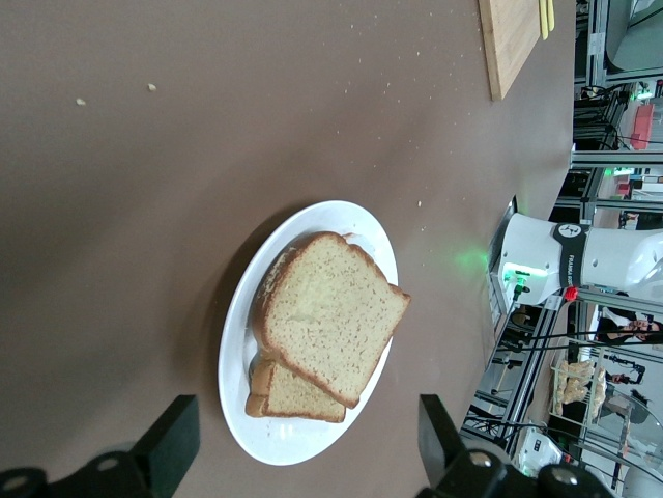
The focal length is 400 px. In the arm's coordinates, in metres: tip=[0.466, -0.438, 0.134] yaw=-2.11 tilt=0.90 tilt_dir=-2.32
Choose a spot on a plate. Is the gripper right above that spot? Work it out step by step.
Plate: pixel (277, 441)
Where the gripper would land: (140, 318)
Offset right in the picture: about 0.085 m
Offset up in the picture: about -0.134 m
Picture right, in the arm's axes = (cos(yaw), sin(yaw)) = (cos(-2.11), sin(-2.11)) = (-0.513, -0.858)
Picture up, in the arm's axes = (-sin(yaw), cos(yaw)) = (0.858, -0.513)
Move = offset right * picture right + offset up * picture up = 0.085 * (-0.513, -0.858) + (-0.134) * (0.858, -0.513) = (-0.159, -0.004) m
Goal = tip + move = (0.466, -0.438) + (-0.159, -0.004) = (0.307, -0.442) m
Length of the move = sqrt((-0.159)^2 + (-0.004)^2) = 0.159 m
Lined up (within 0.02 m)? 0.159 >= 0.02, so no
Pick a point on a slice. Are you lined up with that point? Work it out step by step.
Slice: pixel (327, 313)
Where the gripper would land: (140, 318)
Offset right in the picture: about 0.119 m
Offset up in the picture: about -0.023 m
Picture right, in the arm's axes = (cos(yaw), sin(yaw)) = (cos(-2.11), sin(-2.11)) = (-0.513, -0.858)
Picture up, in the arm's axes = (-sin(yaw), cos(yaw)) = (0.858, -0.513)
Move = offset right * picture right + offset up * picture up = 0.119 * (-0.513, -0.858) + (-0.023) * (0.858, -0.513) = (-0.081, -0.090) m
Goal = tip + move = (0.466, -0.438) + (-0.081, -0.090) = (0.385, -0.528) m
Length of the move = sqrt((-0.081)^2 + (-0.090)^2) = 0.121 m
Lined up (within 0.02 m)? 0.121 >= 0.02, so no
